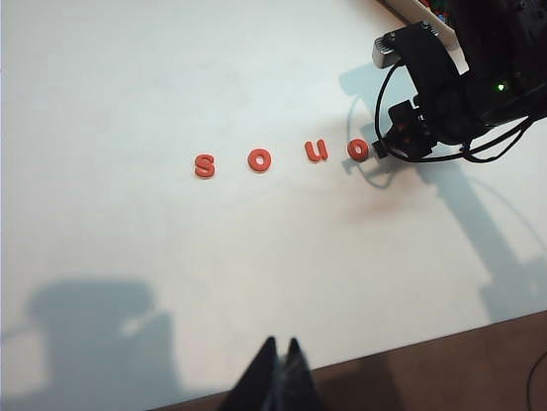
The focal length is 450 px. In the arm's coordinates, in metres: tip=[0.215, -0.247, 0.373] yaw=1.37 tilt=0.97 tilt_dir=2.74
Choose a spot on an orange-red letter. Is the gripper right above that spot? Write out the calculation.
Orange-red letter: pixel (309, 146)
Going straight down, the gripper lands at: (201, 374)
Offset right in the image ≈ 0.084 m
Offset up in the image ≈ 0.234 m
Image right, in the arm's axes = (cos(yaw), sin(yaw)) = (cos(1.37), sin(1.37)) = (0.199, 0.980)
Image up, in the arm's axes = (-sin(yaw), cos(yaw)) = (-0.980, 0.199)
Move = offset right × image right + offset up × image up = 0.084 × (0.199, 0.980) + 0.234 × (-0.980, 0.199) = (-0.213, 0.129) m
Goal = tip + move = (0.215, -0.247) + (-0.213, 0.129) = (0.002, -0.118) m
Length of the move = √((-0.213)² + 0.129²) = 0.249 m
Lined up (within 0.02 m)? 0.249 ≥ 0.02, so no
